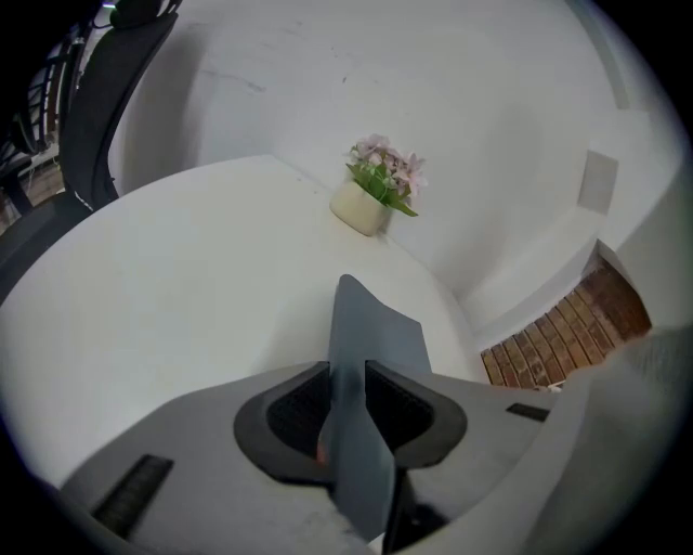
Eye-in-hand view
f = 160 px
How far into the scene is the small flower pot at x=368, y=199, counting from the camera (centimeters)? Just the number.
31
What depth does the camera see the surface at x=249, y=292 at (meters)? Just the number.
0.12
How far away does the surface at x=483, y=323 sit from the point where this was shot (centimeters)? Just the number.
54
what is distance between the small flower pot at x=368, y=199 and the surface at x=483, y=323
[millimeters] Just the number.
657
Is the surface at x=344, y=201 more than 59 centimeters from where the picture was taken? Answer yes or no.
No
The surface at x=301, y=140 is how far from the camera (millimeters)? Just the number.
337
